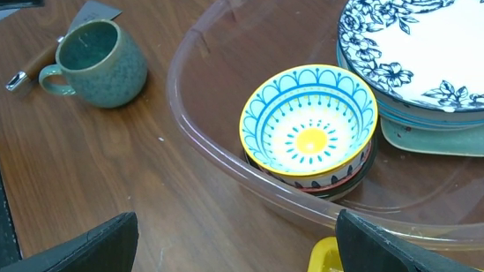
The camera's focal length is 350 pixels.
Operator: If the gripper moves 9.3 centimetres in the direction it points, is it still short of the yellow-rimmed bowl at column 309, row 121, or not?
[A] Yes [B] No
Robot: [A] Yes
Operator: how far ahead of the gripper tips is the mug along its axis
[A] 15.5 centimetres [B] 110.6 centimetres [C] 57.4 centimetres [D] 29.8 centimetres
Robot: [D] 29.8 centimetres
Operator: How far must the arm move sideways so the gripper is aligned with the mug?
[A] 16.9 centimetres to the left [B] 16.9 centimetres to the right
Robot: [A] 16.9 centimetres to the left
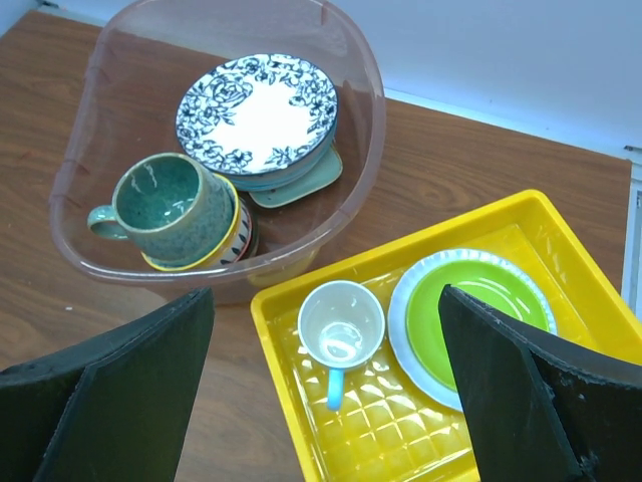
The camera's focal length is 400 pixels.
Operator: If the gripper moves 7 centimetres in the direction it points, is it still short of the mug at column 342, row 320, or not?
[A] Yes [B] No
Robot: [A] Yes
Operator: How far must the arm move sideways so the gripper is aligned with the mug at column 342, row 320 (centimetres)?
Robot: 1.4 centimetres to the right.
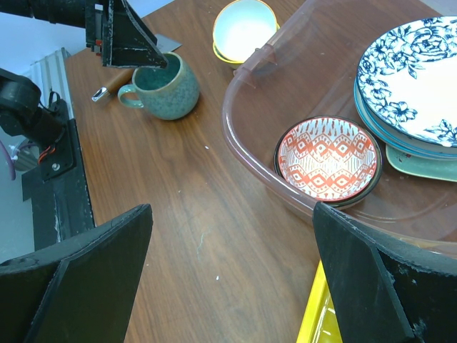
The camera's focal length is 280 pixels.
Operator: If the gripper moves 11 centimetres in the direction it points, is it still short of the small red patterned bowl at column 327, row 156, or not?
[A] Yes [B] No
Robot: [A] Yes
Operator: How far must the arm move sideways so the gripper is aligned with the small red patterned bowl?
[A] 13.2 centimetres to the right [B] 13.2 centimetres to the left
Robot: [A] 13.2 centimetres to the right
